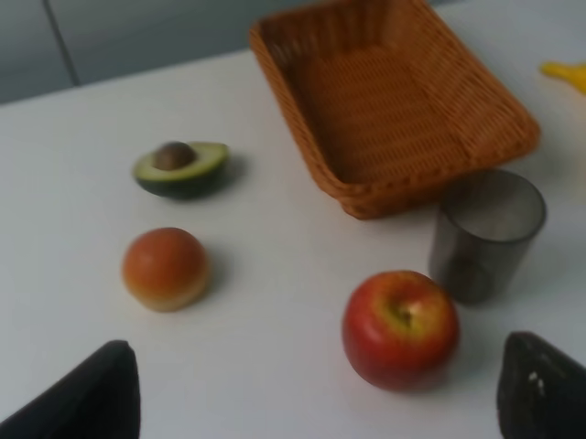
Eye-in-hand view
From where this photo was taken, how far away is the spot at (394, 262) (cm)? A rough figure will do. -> 48 cm
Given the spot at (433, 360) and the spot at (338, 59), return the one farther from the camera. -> the spot at (338, 59)
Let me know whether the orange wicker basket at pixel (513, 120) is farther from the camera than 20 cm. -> yes
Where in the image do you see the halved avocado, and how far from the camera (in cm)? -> (180, 166), 50 cm
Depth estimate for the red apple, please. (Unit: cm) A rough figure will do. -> 36 cm
